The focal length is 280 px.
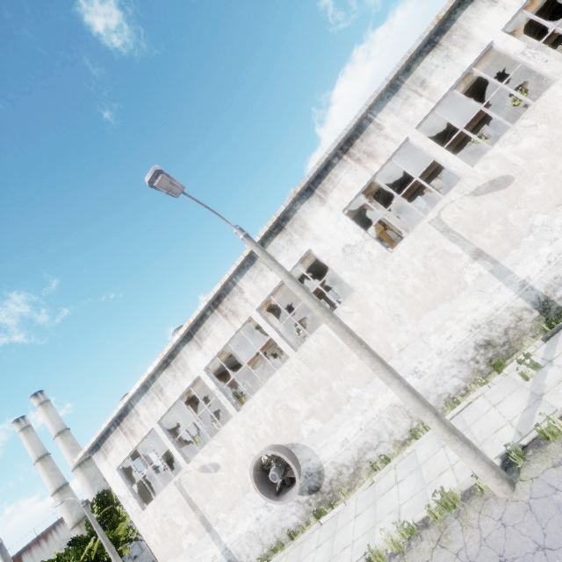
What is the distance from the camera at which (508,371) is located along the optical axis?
361 inches

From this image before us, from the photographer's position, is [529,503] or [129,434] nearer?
[529,503]

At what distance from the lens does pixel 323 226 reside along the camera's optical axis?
11.9 metres

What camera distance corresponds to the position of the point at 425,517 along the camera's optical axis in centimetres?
725

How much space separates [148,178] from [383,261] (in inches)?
341

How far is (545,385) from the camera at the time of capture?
7.49 m

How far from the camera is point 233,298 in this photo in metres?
13.3

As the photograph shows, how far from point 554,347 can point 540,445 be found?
11.9 feet

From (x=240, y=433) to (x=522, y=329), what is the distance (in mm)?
12040

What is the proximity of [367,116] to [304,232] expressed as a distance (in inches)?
207

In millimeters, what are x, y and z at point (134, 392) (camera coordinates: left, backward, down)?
(7662, -14727, 5868)

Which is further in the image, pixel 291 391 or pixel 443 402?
pixel 291 391

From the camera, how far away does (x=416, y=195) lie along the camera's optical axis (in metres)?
27.4

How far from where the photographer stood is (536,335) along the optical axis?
9.55m

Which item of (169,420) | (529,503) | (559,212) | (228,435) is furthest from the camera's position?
(169,420)

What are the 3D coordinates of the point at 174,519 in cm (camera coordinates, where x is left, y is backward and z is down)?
(539, -1420, 1205)

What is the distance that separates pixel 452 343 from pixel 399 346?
1.84 metres

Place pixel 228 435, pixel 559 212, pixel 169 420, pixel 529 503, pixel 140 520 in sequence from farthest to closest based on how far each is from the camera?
pixel 169 420, pixel 140 520, pixel 228 435, pixel 559 212, pixel 529 503

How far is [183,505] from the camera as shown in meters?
14.0

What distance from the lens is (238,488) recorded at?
1308 cm

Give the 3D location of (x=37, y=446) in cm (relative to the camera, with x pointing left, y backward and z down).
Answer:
(4219, -4866, 2866)

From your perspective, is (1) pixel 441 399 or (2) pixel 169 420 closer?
(1) pixel 441 399

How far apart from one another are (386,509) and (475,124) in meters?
28.0
